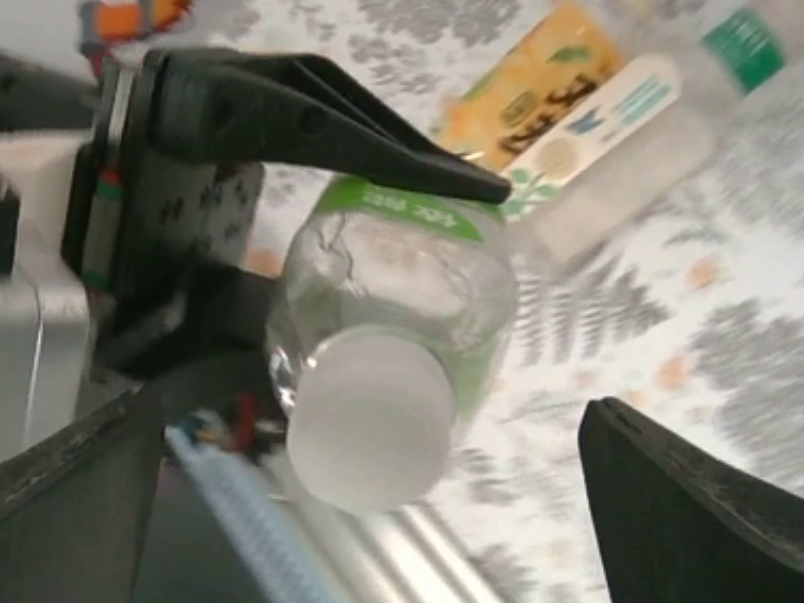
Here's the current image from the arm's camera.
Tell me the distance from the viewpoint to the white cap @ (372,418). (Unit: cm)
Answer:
16.1 cm.
